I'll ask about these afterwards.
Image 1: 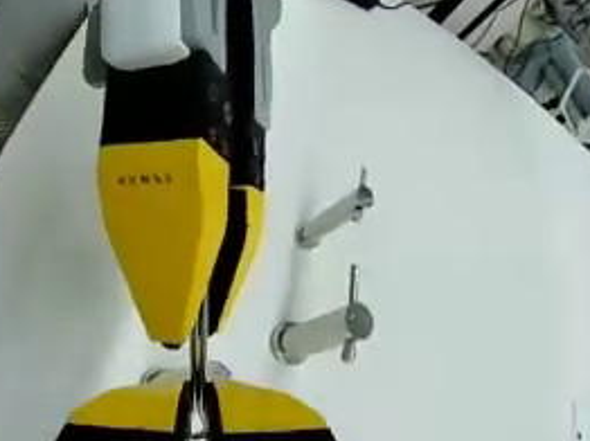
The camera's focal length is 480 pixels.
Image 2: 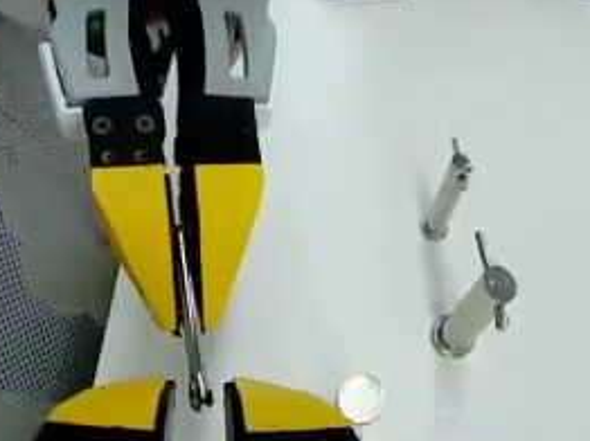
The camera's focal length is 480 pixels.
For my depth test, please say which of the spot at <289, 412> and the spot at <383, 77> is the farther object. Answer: the spot at <383, 77>
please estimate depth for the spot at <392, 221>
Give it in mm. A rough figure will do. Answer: approx. 304 mm
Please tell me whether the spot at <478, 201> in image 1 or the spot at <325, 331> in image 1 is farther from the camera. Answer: the spot at <478, 201> in image 1
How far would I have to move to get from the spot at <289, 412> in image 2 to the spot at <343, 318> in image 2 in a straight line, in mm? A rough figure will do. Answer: approx. 165 mm
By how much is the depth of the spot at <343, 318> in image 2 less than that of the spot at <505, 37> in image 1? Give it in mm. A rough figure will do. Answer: 1946 mm
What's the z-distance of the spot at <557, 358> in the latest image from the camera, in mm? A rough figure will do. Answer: approx. 252 mm
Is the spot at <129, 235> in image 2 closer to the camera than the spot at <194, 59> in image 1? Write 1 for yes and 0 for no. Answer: 0
